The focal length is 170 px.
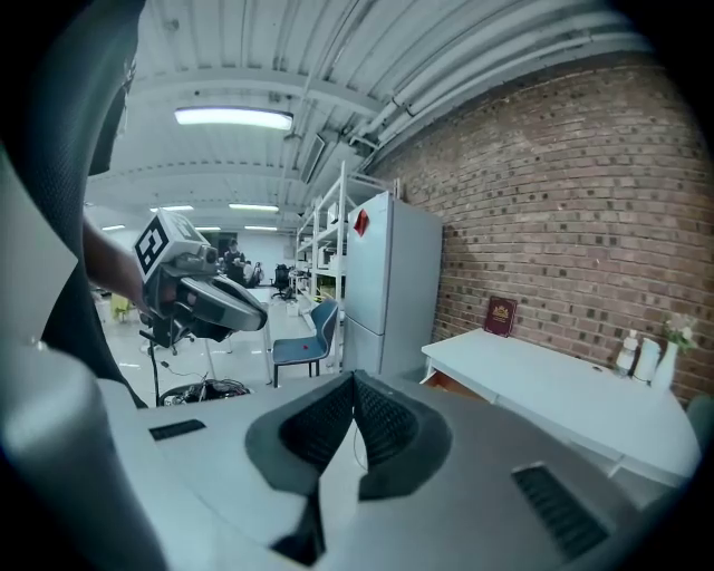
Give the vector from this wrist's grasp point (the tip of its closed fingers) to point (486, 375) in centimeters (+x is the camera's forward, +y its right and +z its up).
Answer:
(37.9, 48.9, -27.4)

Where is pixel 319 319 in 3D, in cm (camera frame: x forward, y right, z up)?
(128.6, -28.6, -25.6)

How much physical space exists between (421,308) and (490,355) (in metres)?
0.564

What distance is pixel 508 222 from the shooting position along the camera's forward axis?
0.779 metres

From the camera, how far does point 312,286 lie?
218.9cm

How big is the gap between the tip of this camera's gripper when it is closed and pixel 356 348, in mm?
1195

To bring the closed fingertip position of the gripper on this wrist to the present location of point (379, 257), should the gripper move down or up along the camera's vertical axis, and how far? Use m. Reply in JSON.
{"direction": "up", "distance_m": 0.226}

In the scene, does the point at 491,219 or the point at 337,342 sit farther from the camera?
the point at 337,342

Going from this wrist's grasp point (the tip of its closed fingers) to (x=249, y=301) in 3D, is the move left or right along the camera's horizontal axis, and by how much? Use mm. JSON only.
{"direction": "left", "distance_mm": 130}

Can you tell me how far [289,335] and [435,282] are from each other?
2144mm

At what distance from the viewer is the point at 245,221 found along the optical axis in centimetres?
409.8

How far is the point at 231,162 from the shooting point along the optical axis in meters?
2.015

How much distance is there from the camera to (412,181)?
57.48 inches

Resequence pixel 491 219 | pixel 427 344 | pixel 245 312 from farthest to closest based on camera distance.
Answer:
1. pixel 427 344
2. pixel 491 219
3. pixel 245 312

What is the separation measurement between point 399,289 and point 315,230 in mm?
1528

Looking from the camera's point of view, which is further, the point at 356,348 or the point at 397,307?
the point at 356,348

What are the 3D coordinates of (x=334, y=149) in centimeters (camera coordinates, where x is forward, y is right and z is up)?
(177.5, -27.8, 173.6)

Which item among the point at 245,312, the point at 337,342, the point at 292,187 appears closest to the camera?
the point at 245,312

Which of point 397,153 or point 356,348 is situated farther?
point 397,153

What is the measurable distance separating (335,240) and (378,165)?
119.7 cm

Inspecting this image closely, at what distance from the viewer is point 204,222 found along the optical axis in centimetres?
360.5

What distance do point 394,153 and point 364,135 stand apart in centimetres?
40.9

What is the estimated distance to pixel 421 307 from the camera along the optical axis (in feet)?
3.716

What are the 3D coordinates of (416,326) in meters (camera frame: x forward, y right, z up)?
(1.140, 0.430, -0.280)

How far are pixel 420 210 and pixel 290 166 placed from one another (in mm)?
2659

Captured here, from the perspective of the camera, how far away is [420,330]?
1.169m

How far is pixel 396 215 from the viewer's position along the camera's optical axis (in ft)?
3.047
